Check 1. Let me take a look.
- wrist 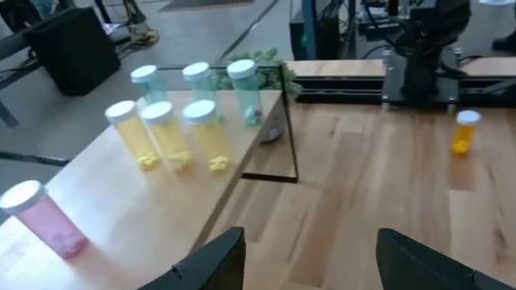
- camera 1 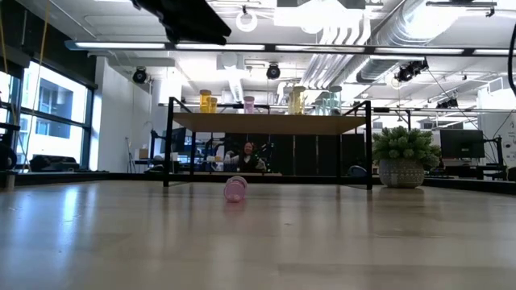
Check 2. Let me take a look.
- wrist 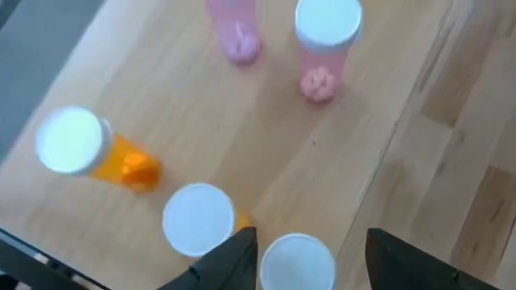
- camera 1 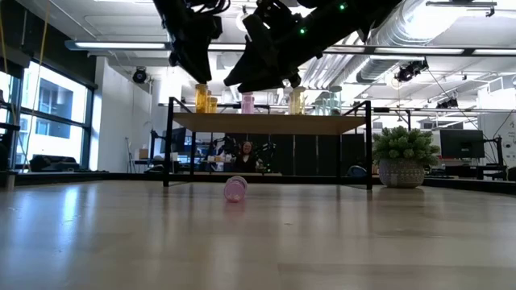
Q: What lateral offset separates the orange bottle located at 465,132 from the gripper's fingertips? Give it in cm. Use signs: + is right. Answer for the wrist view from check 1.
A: 23
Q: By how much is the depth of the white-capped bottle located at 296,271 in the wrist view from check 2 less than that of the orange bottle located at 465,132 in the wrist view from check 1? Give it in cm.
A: 34
